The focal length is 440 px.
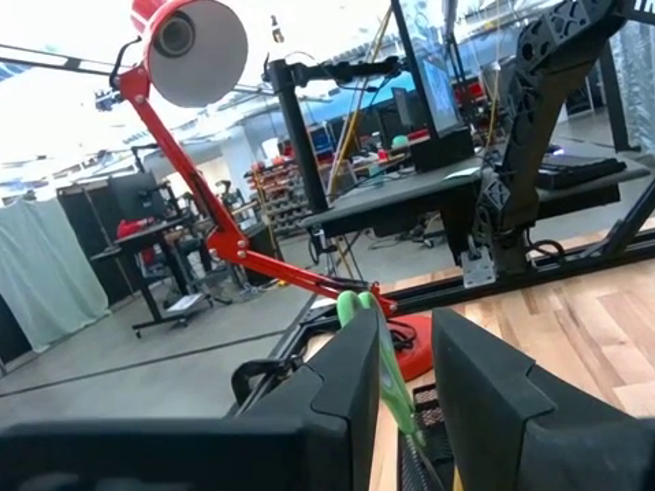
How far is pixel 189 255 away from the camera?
4.40 metres

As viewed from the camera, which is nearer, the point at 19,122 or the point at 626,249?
the point at 626,249

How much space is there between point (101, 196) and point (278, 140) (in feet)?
6.61

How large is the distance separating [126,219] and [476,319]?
4300 millimetres

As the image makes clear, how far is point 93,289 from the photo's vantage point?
5020mm

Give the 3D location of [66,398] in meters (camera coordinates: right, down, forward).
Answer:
(-1.970, 1.161, 3.488)

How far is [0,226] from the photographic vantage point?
14.804 feet

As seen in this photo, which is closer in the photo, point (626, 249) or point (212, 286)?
point (626, 249)

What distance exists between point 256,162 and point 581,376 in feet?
15.22

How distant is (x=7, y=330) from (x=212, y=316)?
199.7 cm

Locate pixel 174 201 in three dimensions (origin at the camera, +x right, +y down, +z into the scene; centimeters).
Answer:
(-152.9, -43.9, 459.6)

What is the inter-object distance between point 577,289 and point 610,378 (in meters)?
0.22

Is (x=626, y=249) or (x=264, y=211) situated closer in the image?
(x=626, y=249)

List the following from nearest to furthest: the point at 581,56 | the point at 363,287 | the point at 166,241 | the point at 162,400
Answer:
the point at 581,56, the point at 363,287, the point at 162,400, the point at 166,241

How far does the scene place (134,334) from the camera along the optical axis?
181.03 inches

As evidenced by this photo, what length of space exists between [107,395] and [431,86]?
10.069 ft

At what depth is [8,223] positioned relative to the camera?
14.954ft

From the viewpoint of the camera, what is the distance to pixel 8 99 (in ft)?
15.27

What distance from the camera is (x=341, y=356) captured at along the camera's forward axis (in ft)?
0.25

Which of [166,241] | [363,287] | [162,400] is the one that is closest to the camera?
[363,287]

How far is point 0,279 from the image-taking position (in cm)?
445.3

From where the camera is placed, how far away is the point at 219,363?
310.0 centimetres

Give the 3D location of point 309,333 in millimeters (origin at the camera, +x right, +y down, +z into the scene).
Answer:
(-30, 157, 797)
